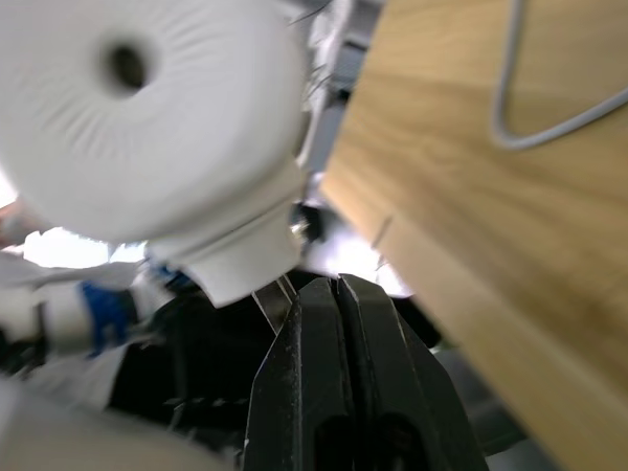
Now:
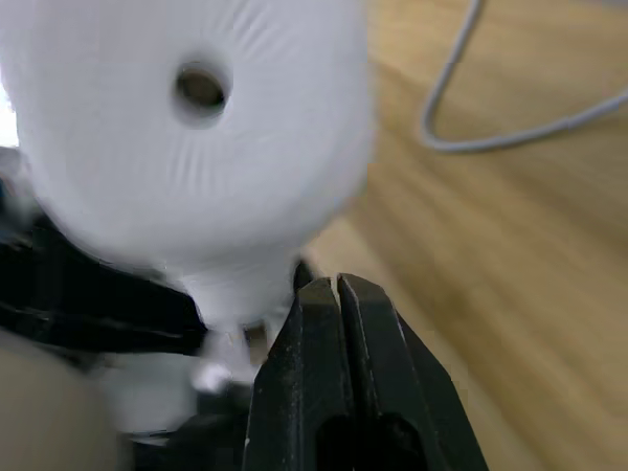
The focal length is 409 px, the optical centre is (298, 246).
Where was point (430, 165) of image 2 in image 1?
[518, 167]
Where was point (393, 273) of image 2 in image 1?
[508, 296]
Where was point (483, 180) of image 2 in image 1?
[584, 164]
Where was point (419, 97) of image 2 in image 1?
[485, 101]
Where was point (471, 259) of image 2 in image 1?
[598, 258]
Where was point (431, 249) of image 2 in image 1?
[545, 258]
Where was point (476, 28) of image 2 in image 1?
[527, 8]
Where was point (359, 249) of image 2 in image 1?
[464, 277]
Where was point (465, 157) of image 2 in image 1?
[555, 145]
